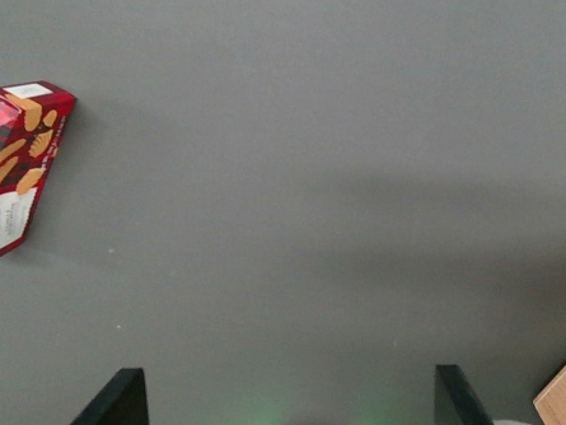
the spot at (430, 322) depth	64.1 centimetres
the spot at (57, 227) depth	64.6 centimetres
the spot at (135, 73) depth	57.0 centimetres
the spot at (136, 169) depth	60.9 centimetres
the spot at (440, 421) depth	13.3 centimetres
